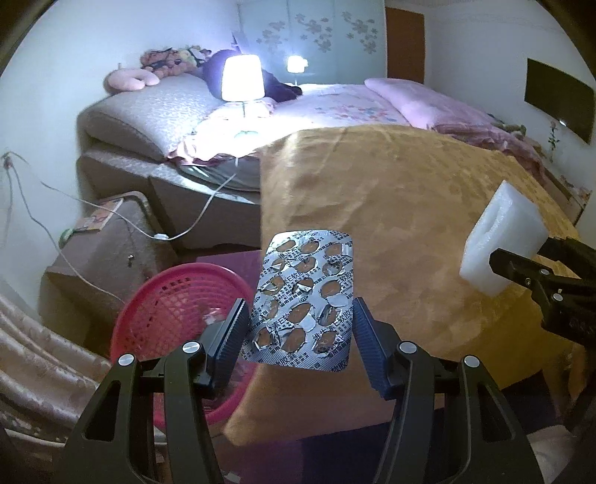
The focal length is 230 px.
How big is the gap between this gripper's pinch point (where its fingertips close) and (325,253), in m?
0.037

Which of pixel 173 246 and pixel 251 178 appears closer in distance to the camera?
pixel 251 178

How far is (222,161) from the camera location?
79.9cm

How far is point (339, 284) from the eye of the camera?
0.125 metres

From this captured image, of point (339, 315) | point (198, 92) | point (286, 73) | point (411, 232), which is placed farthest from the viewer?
point (286, 73)

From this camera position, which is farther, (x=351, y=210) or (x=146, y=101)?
(x=146, y=101)

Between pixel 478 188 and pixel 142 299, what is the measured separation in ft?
1.711

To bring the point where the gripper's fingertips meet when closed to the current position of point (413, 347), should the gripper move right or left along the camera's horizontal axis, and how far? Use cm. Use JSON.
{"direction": "right", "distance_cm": 4.3}

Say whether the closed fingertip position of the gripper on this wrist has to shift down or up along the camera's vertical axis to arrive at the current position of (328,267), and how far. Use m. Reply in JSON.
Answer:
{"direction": "up", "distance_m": 0.023}

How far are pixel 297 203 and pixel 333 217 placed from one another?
45 mm

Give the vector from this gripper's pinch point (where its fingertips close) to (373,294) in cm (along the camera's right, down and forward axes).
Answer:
(6.0, 0.2, 4.1)

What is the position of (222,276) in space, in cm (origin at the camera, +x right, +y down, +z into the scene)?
(-9.2, 3.5, 26.8)

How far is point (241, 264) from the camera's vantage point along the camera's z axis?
1.669 feet

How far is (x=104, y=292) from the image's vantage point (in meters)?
0.542

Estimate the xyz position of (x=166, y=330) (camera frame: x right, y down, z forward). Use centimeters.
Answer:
(-19.6, 12.4, 28.8)

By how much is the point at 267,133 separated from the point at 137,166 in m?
0.573

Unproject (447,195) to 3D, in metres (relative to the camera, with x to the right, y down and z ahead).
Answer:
(0.201, -0.070, 0.256)

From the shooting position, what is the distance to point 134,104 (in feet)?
2.287

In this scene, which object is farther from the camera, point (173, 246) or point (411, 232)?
point (173, 246)

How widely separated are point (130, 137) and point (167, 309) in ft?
2.834

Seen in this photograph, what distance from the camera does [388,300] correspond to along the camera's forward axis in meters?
0.166

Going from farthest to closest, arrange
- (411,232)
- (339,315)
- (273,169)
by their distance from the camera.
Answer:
(273,169)
(411,232)
(339,315)

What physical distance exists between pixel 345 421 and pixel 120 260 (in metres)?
0.859

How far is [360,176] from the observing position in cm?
28.8

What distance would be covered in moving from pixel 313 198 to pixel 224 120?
105.8 cm

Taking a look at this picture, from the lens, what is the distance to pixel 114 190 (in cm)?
76.5

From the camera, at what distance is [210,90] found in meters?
1.219
